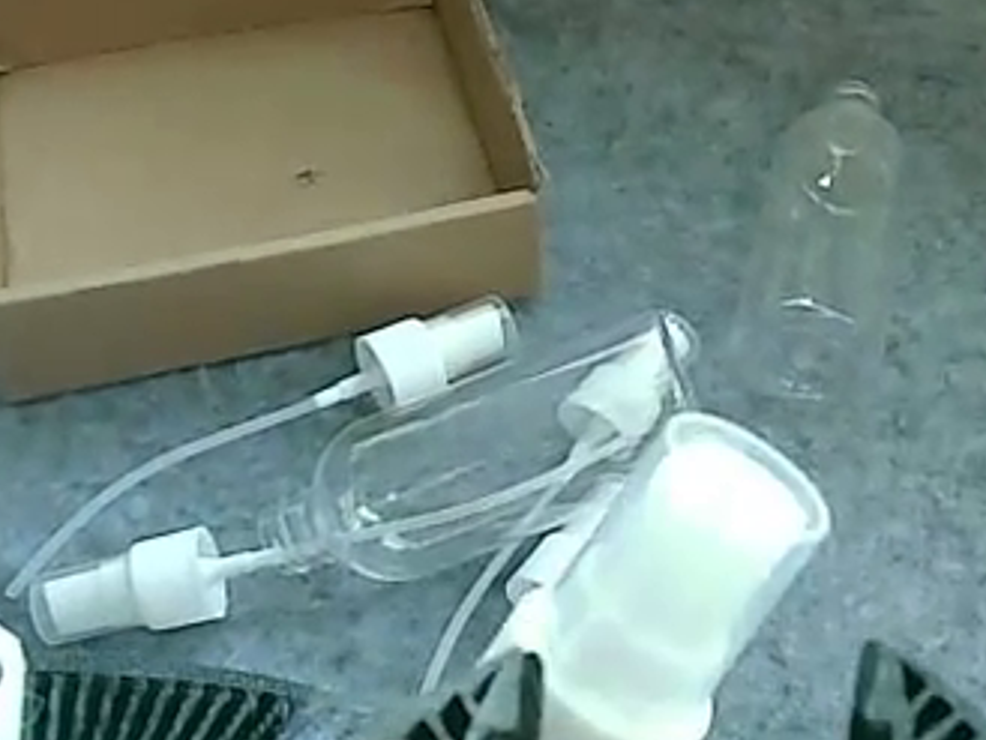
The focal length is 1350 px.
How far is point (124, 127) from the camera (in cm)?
42.8
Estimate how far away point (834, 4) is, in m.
0.48
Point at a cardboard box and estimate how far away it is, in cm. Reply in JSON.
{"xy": [235, 133], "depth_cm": 42.8}
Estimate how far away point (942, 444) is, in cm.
37.1
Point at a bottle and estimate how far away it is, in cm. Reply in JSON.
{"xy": [813, 310], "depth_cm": 39.6}
